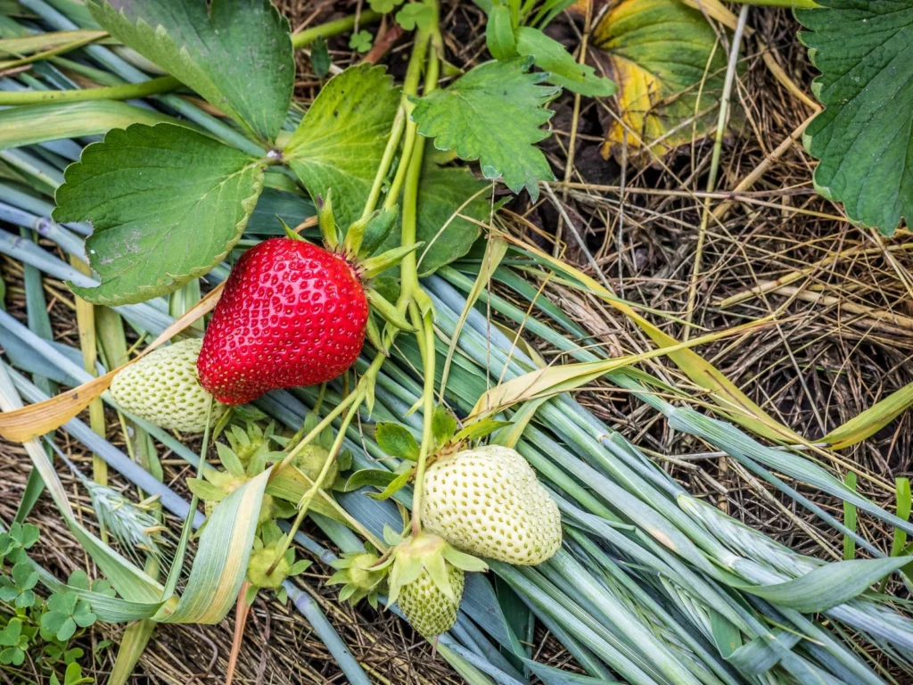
Looking through the camera, the yellowing leaf at pixel (x=579, y=374) is about 24.6 cm away.
The distance separating the unripe white strawberry at pixel (x=491, y=505) and the yellowing leaf at pixel (x=579, y=374) is roughly 4.3 cm.
In camera coordinates, point (x=881, y=185) has a depth of 24.6 cm.
In terms of distance to the camera, between point (x=431, y=479) and point (x=448, y=301) the larger belongs to point (x=448, y=301).
The z-distance from the camera to the ripe red strawberry at pixel (x=283, y=321) is 22.8 cm.
